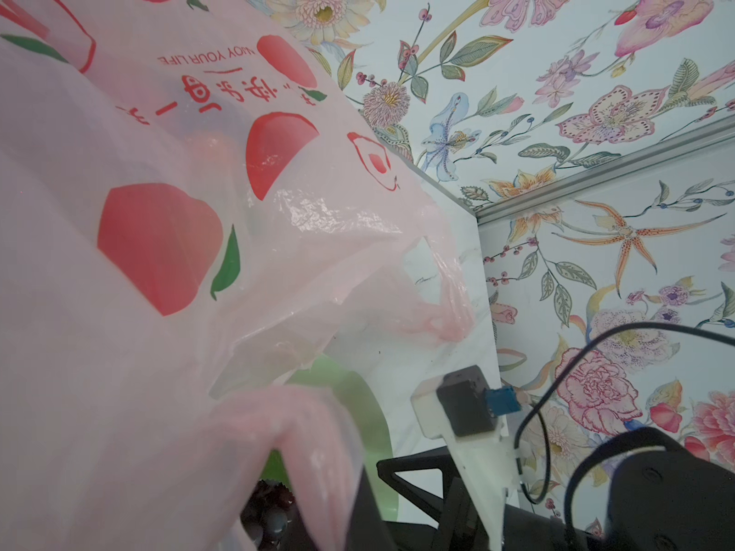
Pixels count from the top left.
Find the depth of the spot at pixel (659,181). That's 693 millimeters.
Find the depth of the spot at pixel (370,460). That's 321 millimeters.
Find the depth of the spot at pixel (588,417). That's 693 millimeters.
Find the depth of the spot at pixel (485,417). That's 199 millimeters.
